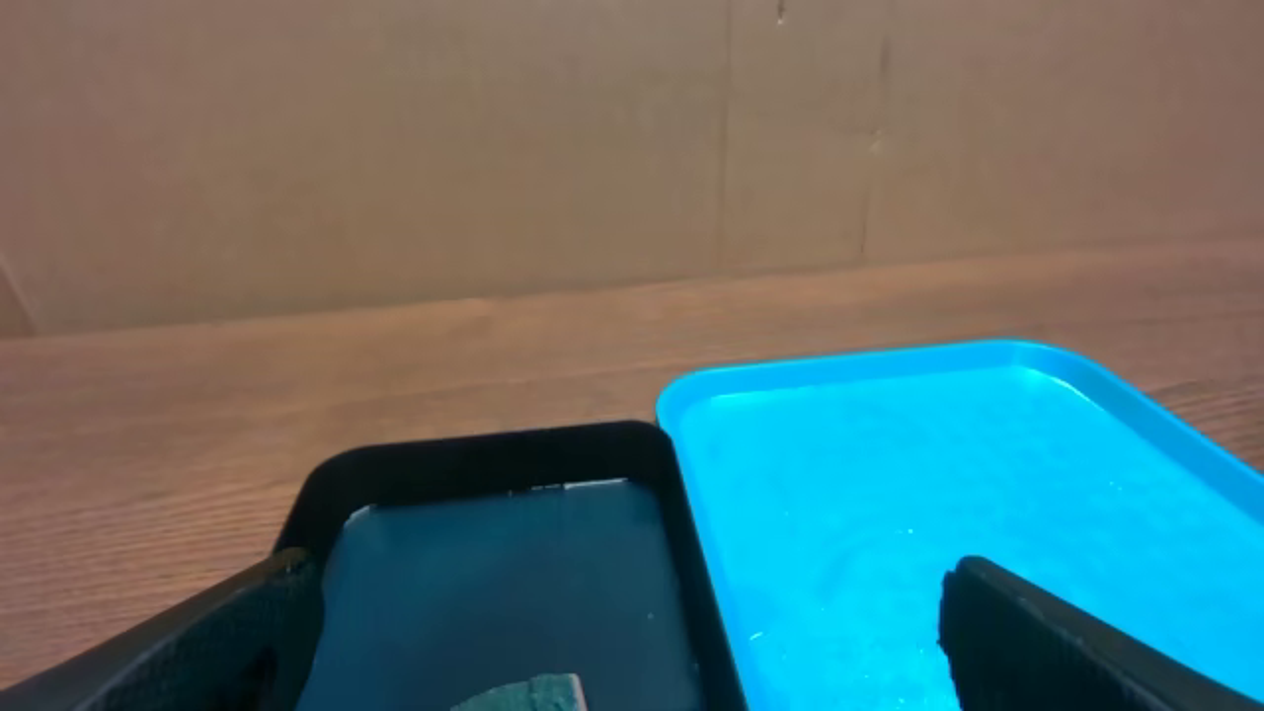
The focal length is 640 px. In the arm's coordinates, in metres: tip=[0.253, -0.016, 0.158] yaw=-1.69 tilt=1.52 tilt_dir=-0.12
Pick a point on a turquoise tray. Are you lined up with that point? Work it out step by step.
Turquoise tray: pixel (909, 474)
Going straight down, the gripper lands: below the image
Error right in the image ≈ 0.152 m
Error up in the image ≈ 0.220 m
Image right, in the arm's axes = (cos(yaw), sin(yaw)) = (cos(-1.69), sin(-1.69)) = (-0.119, -0.993)
Image up, in the arm's axes = (-sin(yaw), cos(yaw)) = (0.993, -0.119)
Move = error right × image right + error up × image up = 0.152 × (-0.119, -0.993) + 0.220 × (0.993, -0.119) = (0.200, -0.177) m
New position = tip + move = (0.253, -0.016) + (0.200, -0.177) = (0.453, -0.193) m
Length of the move = √(0.200² + (-0.177)²) = 0.267 m
Lined up (within 0.02 m)? 0.267 ≥ 0.02, so no
